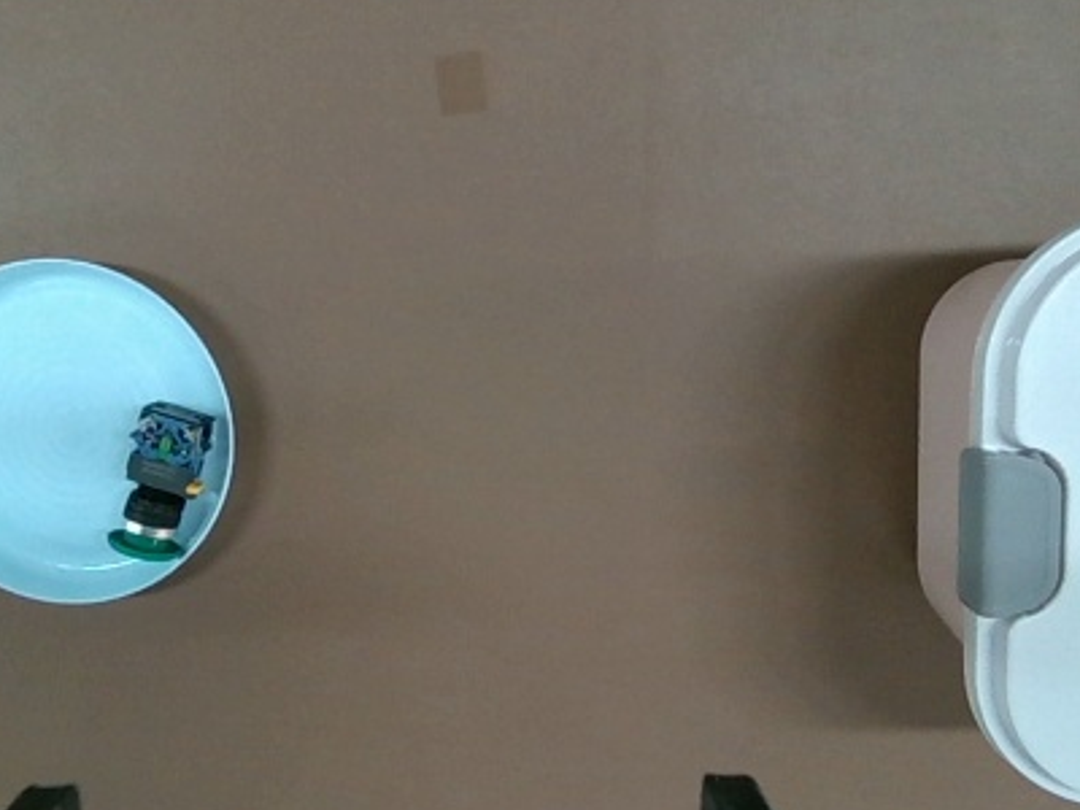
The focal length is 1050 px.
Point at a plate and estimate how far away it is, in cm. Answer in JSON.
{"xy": [33, 365], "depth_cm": 56.2}
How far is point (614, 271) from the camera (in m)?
0.540
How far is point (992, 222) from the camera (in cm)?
52.5
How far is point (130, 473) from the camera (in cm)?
53.6
